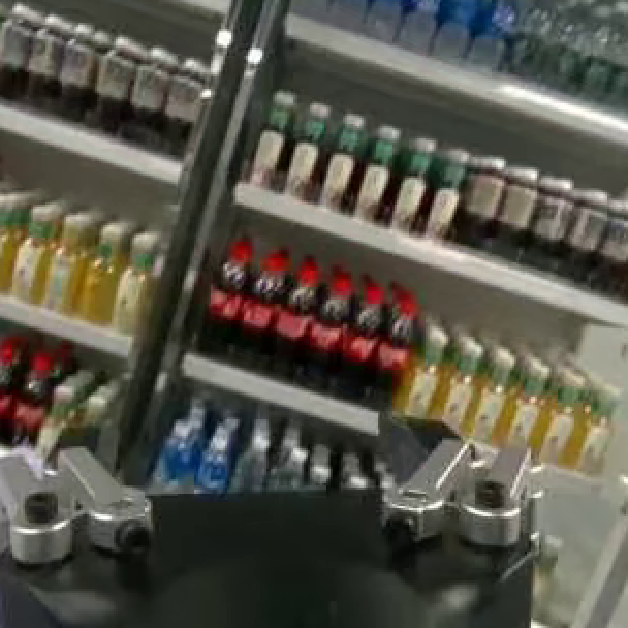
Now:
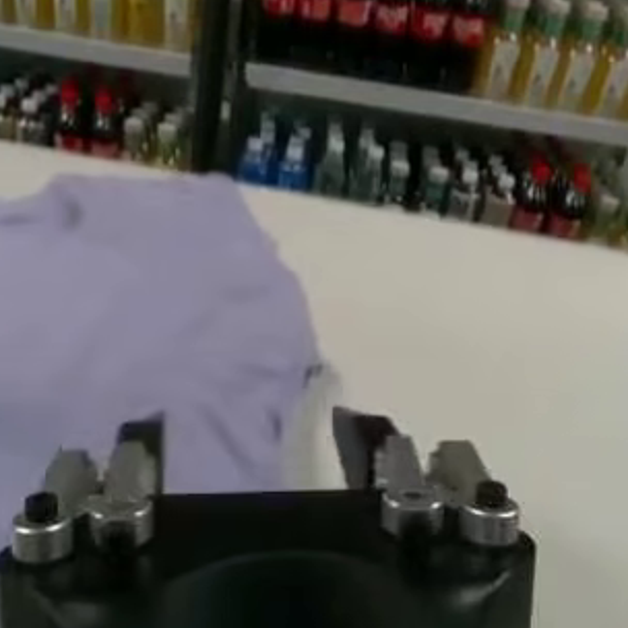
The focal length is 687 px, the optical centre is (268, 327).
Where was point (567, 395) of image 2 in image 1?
out of view
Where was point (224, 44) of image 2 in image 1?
[167, 331]
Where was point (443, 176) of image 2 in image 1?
[361, 486]
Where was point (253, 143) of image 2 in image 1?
[179, 428]
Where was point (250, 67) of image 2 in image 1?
[189, 357]
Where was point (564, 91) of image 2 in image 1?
[477, 423]
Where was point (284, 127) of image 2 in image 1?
[212, 415]
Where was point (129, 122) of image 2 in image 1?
[60, 390]
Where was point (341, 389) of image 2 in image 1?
out of view
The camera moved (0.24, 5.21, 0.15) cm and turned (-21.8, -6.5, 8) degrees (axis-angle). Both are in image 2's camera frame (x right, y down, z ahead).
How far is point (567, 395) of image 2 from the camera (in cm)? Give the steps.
Same point in image 1: out of view, so can't triangulate
Depth by eye ≈ 40.7 cm
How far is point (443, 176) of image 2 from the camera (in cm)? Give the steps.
Same point in image 1: (361, 486)
Lens distortion: small
Corrected for the turn = (361, 486) rotated by (21.8, 6.5, -8) degrees = (444, 202)
Shift in y = 202 − 176 = 26 px
Pixels from centre = 202 − 327 = -125 px
Depth = (focal length × move down − pixels from centre × move ahead) ÷ shift = (687 × 5.21 − (-125) × 0.15) ÷ 26 = (3579.27 − (-18.75)) ÷ 26 = 3598.02 ÷ 26 = 138.4 cm
